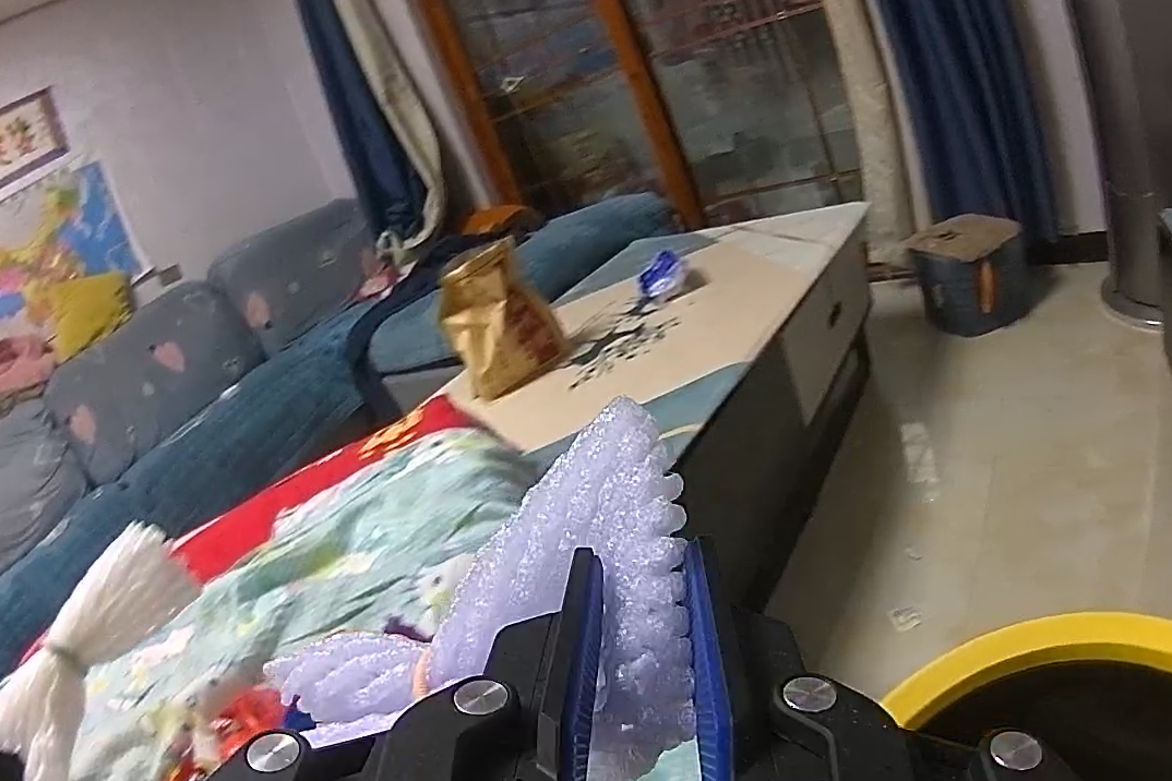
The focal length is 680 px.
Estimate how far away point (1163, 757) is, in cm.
25.4
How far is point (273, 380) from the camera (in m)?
2.156
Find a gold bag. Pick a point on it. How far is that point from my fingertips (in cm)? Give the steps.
Where the fingertips would meet: at (639, 597), depth ≈ 12.9 cm
Gold bag: at (497, 319), depth ≈ 113.3 cm
Ahead = object depth − fingertip depth = 113.3 − 12.9 = 100.4 cm
Right of the fingertips ≈ -23.5 cm
Down from the fingertips ≈ -19.6 cm
Distance = √(ahead² + right² + down²) = √(100.4² + (-23.5)² + (-19.6)²) = 105.0 cm
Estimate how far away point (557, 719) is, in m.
0.075
